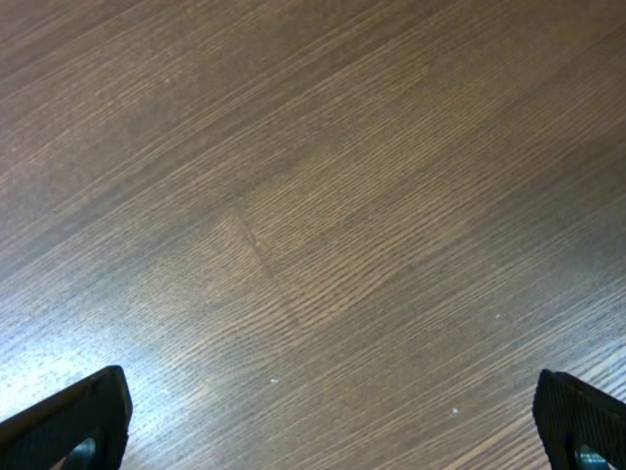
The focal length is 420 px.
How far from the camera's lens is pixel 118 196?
0.310 metres

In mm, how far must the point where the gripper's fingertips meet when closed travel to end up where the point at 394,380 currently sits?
194

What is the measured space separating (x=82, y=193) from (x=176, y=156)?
0.240 ft

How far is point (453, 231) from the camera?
0.277 metres

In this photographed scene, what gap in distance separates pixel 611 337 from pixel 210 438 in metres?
0.270

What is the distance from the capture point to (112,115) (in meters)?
0.316

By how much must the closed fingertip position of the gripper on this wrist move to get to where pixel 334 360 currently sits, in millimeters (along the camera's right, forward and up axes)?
(8, 185, -49)

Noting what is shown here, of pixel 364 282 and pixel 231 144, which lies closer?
pixel 364 282

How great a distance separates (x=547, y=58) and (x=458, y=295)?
175 millimetres

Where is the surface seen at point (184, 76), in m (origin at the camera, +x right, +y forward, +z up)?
(-0.092, 0.312, 0.115)

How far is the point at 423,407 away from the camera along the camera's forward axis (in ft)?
0.884

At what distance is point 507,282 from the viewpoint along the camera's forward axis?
10.59 inches

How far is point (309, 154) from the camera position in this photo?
29.4 centimetres

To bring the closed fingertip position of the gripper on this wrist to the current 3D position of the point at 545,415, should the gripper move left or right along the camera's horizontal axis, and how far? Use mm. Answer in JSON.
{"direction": "right", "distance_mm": 44}

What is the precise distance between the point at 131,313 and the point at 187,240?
0.063 metres

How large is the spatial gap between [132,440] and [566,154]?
35.0cm

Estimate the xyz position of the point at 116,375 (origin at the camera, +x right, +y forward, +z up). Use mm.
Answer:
(-41, 92, -30)

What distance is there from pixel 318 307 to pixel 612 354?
192 mm

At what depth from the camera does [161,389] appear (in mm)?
293

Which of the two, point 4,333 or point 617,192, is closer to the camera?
point 617,192

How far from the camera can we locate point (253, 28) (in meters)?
0.309

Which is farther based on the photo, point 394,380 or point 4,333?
point 4,333

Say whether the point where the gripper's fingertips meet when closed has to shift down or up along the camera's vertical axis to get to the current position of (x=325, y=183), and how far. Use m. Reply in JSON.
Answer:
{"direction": "up", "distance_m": 0.070}

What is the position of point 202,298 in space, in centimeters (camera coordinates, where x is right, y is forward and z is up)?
(-7.5, 29.5, -4.3)

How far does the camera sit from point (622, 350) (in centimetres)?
25.6
